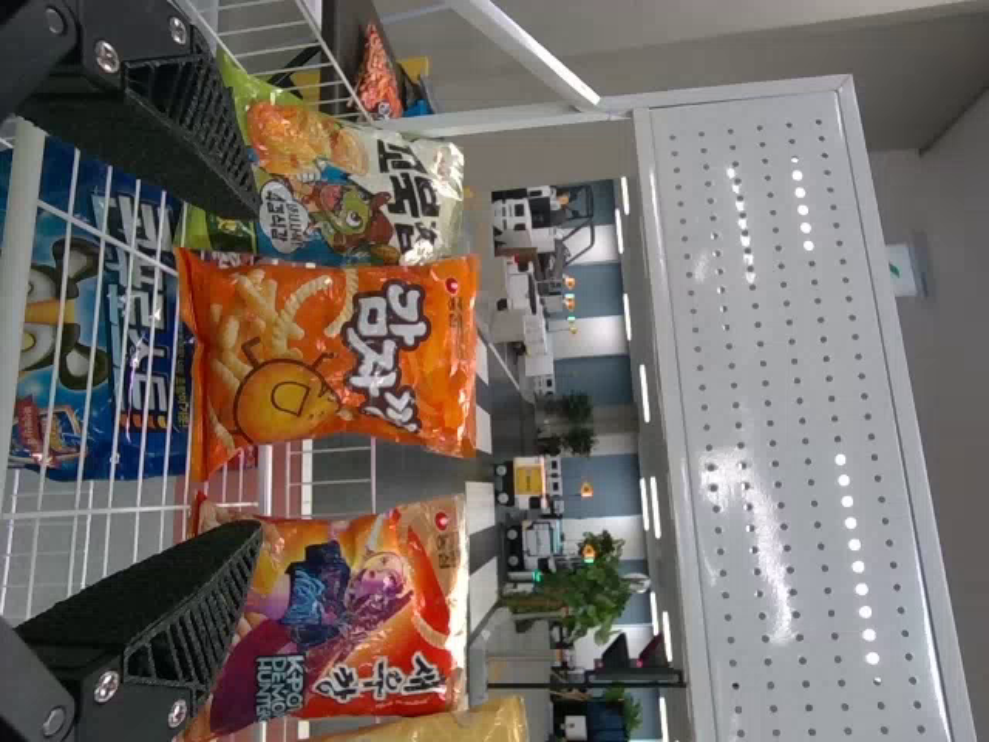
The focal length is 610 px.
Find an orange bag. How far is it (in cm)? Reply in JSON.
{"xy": [306, 351], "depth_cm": 43.8}
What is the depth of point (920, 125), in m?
2.182
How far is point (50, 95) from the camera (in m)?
0.097
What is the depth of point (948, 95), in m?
2.021
